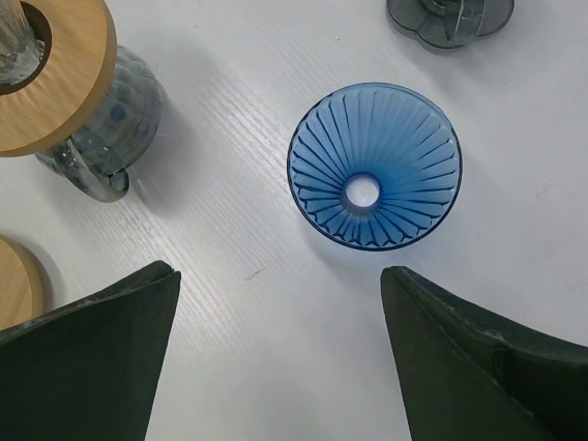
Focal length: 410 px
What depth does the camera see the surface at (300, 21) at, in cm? 32
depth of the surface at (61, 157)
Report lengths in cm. 23
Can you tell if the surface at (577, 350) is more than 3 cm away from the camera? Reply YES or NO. YES
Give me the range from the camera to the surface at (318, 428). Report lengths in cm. 28
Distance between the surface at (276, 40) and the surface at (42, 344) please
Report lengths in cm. 30
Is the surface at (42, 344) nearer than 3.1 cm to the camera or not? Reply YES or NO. NO
